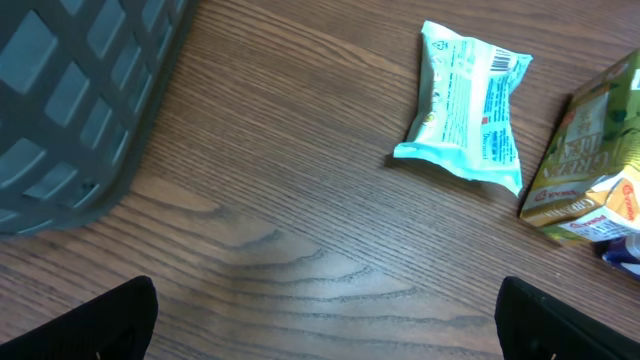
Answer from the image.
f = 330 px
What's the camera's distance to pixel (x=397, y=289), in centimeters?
20.3 centimeters

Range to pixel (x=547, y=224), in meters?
0.209 meters

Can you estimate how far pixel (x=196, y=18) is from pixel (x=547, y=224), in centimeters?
29.6 centimeters

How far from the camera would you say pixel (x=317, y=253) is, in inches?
8.1 inches

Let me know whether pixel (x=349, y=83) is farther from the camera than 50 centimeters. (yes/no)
no

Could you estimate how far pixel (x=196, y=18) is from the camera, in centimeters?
25.6 centimeters

